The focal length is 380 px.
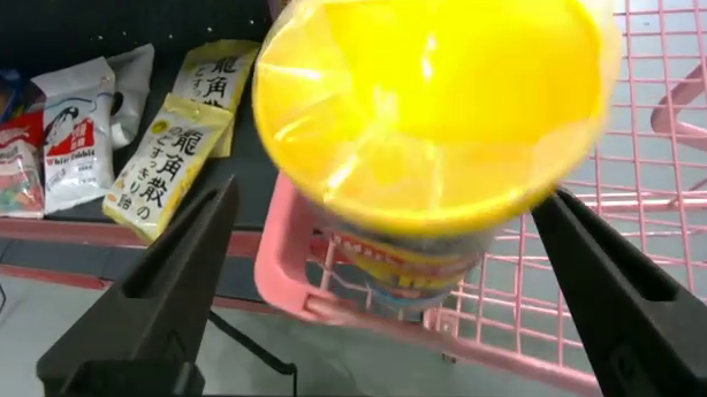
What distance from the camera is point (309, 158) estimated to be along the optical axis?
0.066 m

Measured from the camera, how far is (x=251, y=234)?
0.430 metres

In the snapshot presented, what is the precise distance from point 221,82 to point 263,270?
16.66 inches

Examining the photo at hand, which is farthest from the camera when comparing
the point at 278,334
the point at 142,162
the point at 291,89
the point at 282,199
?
the point at 278,334

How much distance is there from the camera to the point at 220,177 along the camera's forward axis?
1.572 ft

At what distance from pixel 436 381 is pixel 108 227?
0.663 metres

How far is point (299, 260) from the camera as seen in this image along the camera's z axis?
17.8 centimetres

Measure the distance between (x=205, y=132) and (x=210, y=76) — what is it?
9.7 centimetres

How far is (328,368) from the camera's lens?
2.805 feet

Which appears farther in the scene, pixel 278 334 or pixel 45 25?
pixel 278 334

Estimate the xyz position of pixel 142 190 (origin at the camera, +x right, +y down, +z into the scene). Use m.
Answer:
(-0.270, -0.010, 0.481)

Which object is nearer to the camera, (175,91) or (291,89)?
(291,89)

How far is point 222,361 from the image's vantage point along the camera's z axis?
92.4 centimetres

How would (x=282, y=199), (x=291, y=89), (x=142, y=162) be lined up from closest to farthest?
(x=291, y=89), (x=282, y=199), (x=142, y=162)

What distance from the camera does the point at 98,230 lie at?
528 millimetres

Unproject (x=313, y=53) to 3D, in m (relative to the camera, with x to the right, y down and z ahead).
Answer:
(-0.008, -0.027, 0.071)

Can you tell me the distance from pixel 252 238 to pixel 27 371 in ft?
3.931

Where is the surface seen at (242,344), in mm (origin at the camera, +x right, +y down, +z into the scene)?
(-265, 348, 896)

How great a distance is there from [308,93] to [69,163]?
24.16 inches

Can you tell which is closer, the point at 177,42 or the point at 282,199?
the point at 282,199

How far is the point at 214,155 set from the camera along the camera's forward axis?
491 millimetres

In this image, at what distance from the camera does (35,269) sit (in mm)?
1105

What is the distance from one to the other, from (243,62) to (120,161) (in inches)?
9.03
